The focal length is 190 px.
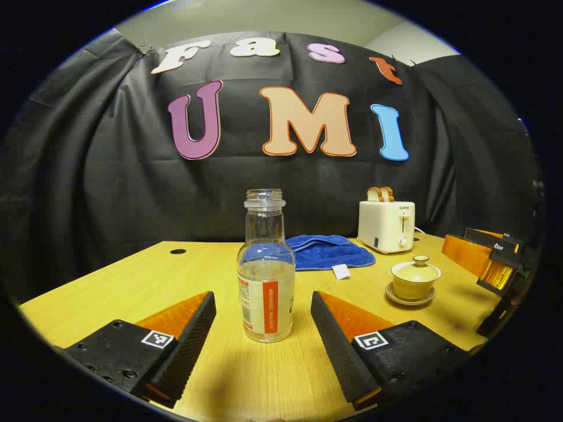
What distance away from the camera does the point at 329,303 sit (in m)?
0.120

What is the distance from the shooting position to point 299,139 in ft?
1.923

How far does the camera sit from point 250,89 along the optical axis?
1.781 ft

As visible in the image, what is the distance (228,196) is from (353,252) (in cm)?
43.2

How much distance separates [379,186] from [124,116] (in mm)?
1107

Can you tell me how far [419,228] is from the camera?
64.9cm

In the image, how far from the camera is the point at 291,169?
1.984 feet

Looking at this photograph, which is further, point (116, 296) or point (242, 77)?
point (242, 77)

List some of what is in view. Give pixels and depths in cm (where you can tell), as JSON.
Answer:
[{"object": "wooden desk", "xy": [136, 275], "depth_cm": 31.1}, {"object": "water bottle", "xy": [267, 266]}, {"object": "teacup", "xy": [414, 282], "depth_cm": 18.6}]

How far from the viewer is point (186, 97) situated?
0.533 metres

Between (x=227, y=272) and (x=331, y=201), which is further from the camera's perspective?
(x=331, y=201)

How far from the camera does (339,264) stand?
1.302 ft

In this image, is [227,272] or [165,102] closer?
[227,272]

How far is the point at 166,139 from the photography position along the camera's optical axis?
0.551 meters

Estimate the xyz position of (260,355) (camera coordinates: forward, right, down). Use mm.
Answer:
(141, -18, 173)

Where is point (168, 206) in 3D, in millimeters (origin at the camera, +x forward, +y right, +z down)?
(584, -402, -23)

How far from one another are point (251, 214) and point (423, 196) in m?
0.818

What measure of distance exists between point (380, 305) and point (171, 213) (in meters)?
0.677
